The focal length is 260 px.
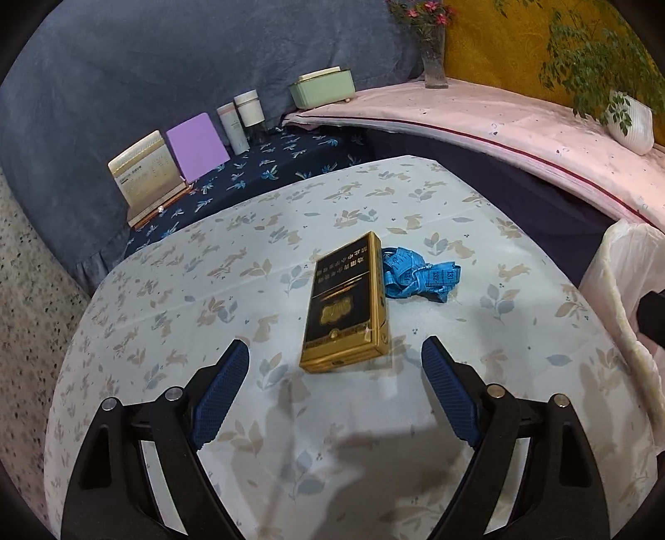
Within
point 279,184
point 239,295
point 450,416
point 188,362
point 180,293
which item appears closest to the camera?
point 450,416

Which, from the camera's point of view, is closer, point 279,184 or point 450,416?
point 450,416

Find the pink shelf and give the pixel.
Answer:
[520,125]

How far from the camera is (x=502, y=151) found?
10.93 inches

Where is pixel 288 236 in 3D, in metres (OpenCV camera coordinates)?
(-0.048, -0.035, 0.267)

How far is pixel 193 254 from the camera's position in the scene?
30.7 centimetres

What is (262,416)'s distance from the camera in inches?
5.42

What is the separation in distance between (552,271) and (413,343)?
0.445 feet

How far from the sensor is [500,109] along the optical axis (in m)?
0.41

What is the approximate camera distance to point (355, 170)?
0.36 meters

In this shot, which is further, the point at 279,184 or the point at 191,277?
the point at 279,184

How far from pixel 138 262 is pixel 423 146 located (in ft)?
2.18

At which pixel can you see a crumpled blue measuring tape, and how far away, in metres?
[420, 274], 0.162 metres

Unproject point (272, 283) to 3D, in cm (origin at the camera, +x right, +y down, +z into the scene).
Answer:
(-5.4, 1.2, 22.3)

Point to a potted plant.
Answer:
(630, 123)

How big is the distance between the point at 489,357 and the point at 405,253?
9.1 centimetres

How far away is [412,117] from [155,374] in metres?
0.53

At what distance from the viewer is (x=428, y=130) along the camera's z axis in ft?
1.22

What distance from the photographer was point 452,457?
9.4 cm

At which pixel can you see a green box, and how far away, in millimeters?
[322, 87], 653 millimeters

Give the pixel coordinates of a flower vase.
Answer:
[432, 62]

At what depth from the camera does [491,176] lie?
1.423ft

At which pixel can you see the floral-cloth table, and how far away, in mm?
(208,299), 230 mm
